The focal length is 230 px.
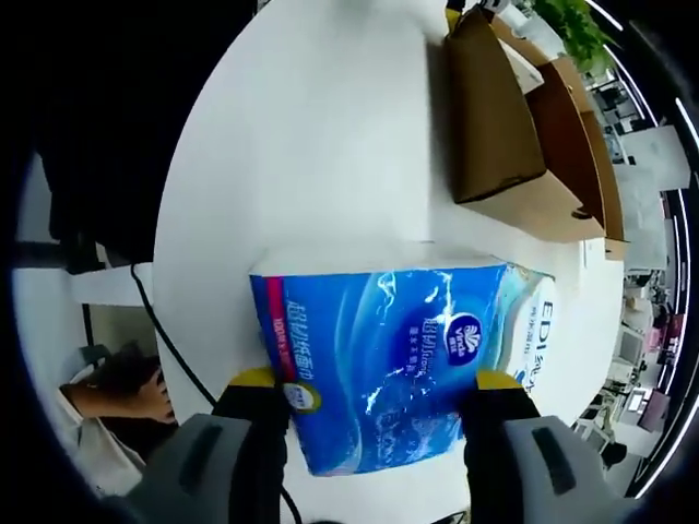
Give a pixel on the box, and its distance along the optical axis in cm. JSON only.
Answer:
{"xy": [502, 120], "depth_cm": 12.3}

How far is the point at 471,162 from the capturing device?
16.4cm

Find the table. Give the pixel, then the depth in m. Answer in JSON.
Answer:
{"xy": [317, 142], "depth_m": 0.148}

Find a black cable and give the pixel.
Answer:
(165, 337)

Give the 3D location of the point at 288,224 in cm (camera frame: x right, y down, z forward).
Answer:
(-5.0, -2.9, 14.4)

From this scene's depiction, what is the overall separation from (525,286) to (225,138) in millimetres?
240

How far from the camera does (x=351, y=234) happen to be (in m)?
0.156

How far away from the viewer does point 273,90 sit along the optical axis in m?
0.136

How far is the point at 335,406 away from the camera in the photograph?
2.93 inches

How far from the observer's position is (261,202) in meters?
0.138

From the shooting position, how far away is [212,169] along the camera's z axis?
0.416 feet

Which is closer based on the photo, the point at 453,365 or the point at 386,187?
the point at 453,365

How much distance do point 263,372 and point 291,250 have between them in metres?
0.079

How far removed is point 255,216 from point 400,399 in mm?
135

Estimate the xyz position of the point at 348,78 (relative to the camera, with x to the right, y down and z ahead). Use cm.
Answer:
(-1.5, -16.9, 15.3)

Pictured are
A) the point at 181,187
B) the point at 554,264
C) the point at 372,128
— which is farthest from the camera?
the point at 554,264

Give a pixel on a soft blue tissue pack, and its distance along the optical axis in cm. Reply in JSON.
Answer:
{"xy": [404, 349], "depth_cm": 7.8}

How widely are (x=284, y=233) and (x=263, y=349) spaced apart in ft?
0.264

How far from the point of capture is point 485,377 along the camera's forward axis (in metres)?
0.089

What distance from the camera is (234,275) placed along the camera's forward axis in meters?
0.134
